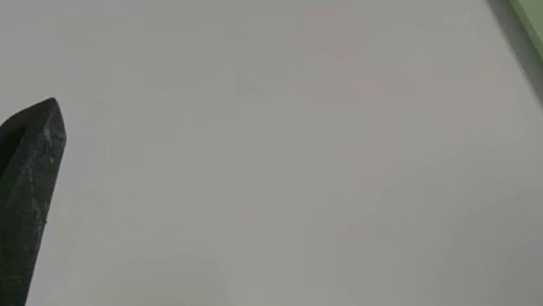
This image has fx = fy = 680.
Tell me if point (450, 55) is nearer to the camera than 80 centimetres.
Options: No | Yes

Yes

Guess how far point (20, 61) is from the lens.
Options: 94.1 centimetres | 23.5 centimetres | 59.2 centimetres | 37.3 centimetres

37.3 centimetres

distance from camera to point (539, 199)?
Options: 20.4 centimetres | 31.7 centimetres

31.7 centimetres

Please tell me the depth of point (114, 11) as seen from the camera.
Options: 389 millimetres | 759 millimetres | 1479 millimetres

389 millimetres

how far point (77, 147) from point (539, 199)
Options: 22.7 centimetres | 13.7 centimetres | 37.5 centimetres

22.7 centimetres

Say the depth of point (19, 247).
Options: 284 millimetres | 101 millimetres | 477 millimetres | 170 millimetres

101 millimetres

